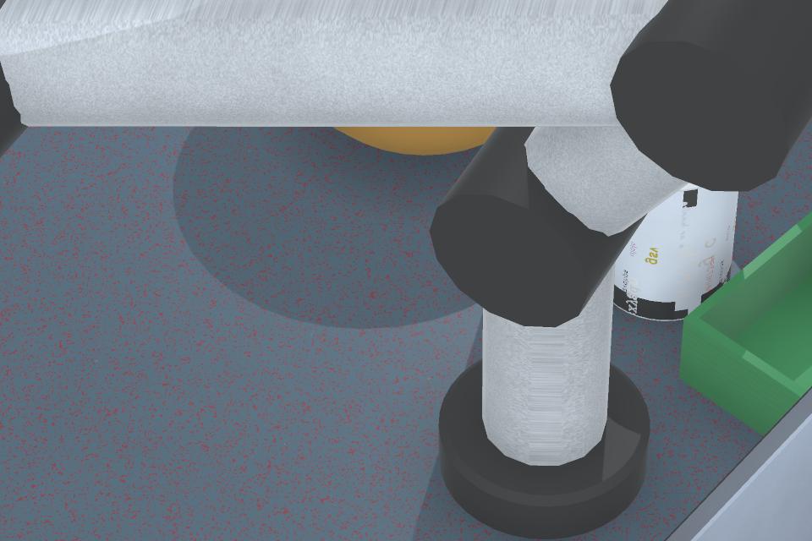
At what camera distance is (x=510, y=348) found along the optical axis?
59.09 inches

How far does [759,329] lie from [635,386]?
0.100 meters

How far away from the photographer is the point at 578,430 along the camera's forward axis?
1544mm

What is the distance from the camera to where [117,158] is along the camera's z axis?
1759 mm

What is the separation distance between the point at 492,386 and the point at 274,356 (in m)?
0.166

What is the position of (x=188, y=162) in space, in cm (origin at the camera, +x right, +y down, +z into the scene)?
(-12.4, -6.1, 175.6)

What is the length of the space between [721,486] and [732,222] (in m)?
0.665

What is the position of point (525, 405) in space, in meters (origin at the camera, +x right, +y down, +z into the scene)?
(0.059, 0.067, 1.526)

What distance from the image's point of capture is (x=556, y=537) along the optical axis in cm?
156.5

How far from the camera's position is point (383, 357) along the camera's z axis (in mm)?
1655

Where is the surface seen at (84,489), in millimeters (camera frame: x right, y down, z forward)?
(-167, 114, 1596)

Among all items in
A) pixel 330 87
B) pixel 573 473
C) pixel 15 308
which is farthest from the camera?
pixel 15 308

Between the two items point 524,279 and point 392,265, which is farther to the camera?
point 392,265

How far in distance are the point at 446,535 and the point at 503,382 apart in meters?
0.098

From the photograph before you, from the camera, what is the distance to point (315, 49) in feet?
4.455

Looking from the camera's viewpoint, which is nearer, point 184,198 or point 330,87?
point 330,87

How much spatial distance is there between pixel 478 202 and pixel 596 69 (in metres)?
0.120

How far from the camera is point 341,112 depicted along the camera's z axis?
1370mm

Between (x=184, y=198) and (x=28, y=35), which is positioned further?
(x=184, y=198)

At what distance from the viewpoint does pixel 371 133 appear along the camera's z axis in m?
1.699

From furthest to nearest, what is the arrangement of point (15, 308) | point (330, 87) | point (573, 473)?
point (15, 308), point (573, 473), point (330, 87)

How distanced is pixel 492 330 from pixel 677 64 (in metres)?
0.256

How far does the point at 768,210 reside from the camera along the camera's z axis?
1724mm
